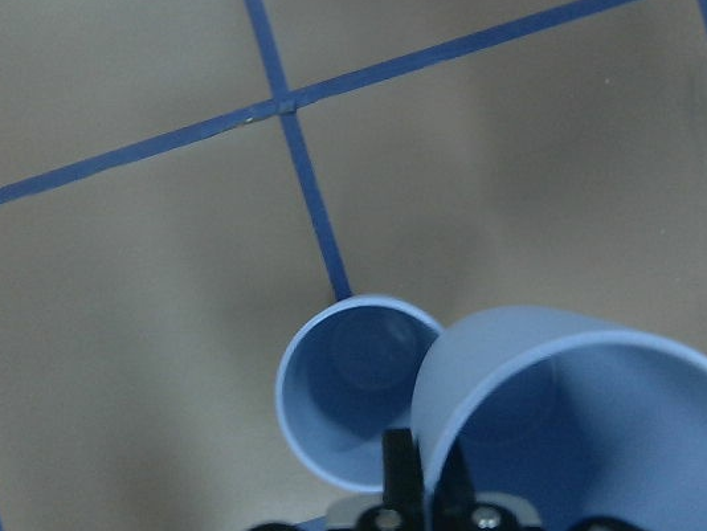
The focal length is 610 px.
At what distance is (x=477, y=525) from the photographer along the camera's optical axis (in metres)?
0.113

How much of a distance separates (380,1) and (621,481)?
0.272 metres

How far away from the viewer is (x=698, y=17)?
326 mm

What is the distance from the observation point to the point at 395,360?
0.349 meters

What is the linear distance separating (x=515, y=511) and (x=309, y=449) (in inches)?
6.24

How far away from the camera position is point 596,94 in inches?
13.13

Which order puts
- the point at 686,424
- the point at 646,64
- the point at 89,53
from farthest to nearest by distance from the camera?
the point at 89,53, the point at 646,64, the point at 686,424

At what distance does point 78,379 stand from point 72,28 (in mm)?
203

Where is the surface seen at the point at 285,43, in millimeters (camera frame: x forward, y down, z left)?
(345, -126, 39)

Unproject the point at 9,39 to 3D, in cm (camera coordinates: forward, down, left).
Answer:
(35.6, -13.1, 19.8)

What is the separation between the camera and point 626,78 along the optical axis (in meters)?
0.332

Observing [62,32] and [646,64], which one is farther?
[62,32]

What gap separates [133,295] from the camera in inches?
14.23

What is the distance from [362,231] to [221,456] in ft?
0.507

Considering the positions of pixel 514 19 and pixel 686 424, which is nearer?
pixel 686 424

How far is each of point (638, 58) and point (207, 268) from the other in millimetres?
271

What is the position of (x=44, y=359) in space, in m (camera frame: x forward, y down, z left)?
(0.368, 0.055, 0.181)

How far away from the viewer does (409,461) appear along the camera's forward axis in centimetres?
14.2

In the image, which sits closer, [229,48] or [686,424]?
[686,424]

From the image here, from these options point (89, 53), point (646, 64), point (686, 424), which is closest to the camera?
point (686, 424)

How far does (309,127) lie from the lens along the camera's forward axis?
0.347m

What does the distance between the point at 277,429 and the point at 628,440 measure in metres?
0.221

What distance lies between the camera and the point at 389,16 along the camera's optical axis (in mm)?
339
